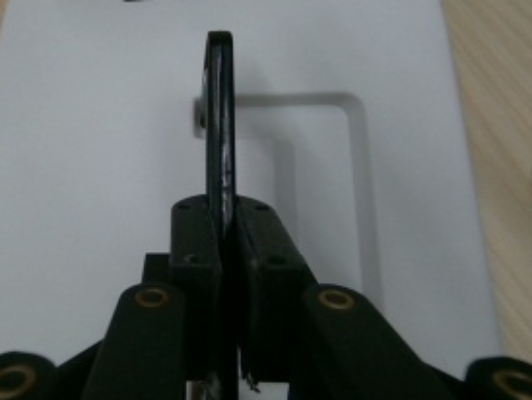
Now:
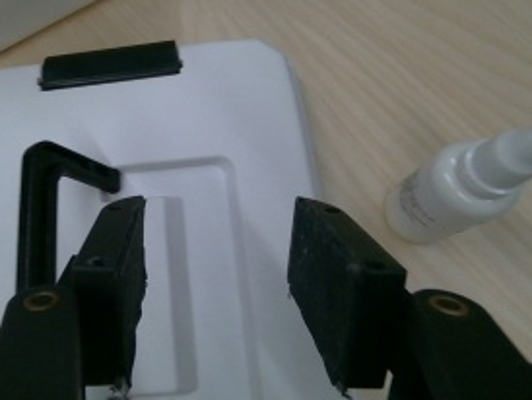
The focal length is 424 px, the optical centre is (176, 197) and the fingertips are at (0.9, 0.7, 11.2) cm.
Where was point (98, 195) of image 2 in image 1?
[190, 128]
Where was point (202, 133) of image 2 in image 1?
[324, 63]
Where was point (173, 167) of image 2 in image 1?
[284, 104]
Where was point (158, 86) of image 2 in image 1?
[270, 3]
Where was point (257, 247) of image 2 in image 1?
[389, 208]
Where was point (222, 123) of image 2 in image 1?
[350, 53]
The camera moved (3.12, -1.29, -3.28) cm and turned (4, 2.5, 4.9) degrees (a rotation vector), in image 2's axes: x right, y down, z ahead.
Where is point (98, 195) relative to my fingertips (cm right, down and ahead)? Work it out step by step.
Match in image 1: (190, 128)
Lens distortion: small
Corrected for the turn = (190, 128) rotated by (-4, -2.5, -4.9) degrees = (167, 158)
Shift in x = 167 - 98 = 69 px
Pixels from centre = 167 - 176 = -9 px
Depth = (focal length * move right - pixels from centre * move ahead) / shift = (424 * 3.12 - (-9) * (-3.28)) / 69 = (1322.88 - 29.52) / 69 = 1293.36 / 69 = 18.7 cm
Right of the camera = (x - centre x) * depth / focal length = (98 - 176) * 18.7 / 424 = -3.4 cm
Down from the camera = (y - centre y) * depth / focal length = (195 - 197) * 18.7 / 424 = -0.1 cm
From the fingertips = (right, down, depth) - fingertips = (-3.4, -0.1, 18.7) - (0.9, 0.7, 11.2) = (-4.3, -0.8, 7.5) cm
Between the fingers? no
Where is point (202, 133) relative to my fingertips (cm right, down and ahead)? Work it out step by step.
Match in image 1: (324, 63)
Lens distortion: small
Corrected for the turn = (324, 63) rotated by (-4, -2.5, -4.9) degrees = (291, 86)
Shift in x = 291 - 202 = 89 px
Pixels from centre = 291 - 176 = 115 px
Depth = (focal length * move right - pixels from centre * move ahead) / shift = (424 * 3.12 - 115 * (-3.28)) / 89 = (1322.88 - (-377.2)) / 89 = 1700.08 / 89 = 19.1 cm
Right of the camera = (x - centre x) * depth / focal length = (202 - 176) * 19.1 / 424 = 1.2 cm
Down from the camera = (y - centre y) * depth / focal length = (133 - 197) * 19.1 / 424 = -2.9 cm
From the fingertips = (right, down, depth) - fingertips = (1.2, -2.9, 19.1) - (0.9, 0.7, 11.2) = (0.3, -3.6, 7.9) cm
Between the fingers? no
